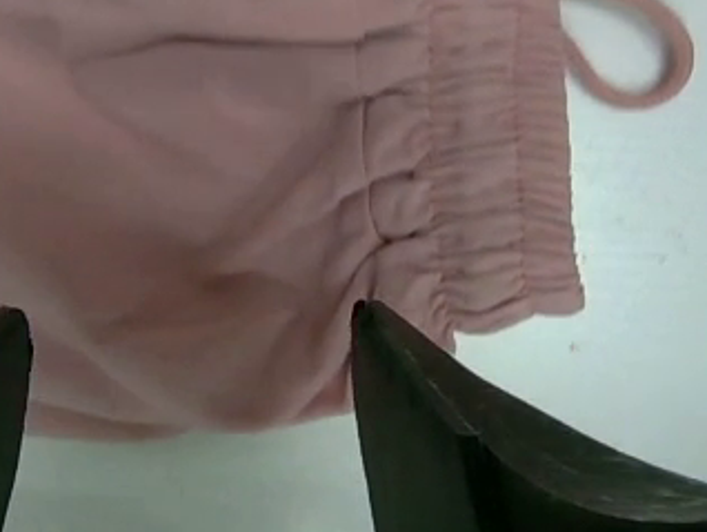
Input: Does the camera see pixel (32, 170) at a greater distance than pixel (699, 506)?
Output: yep
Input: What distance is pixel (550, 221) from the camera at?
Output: 196 mm
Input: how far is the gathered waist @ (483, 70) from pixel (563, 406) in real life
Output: 147 mm
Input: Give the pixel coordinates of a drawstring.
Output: (628, 36)
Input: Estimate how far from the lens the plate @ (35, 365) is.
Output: not visible
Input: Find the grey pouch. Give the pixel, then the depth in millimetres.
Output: no grey pouch in view
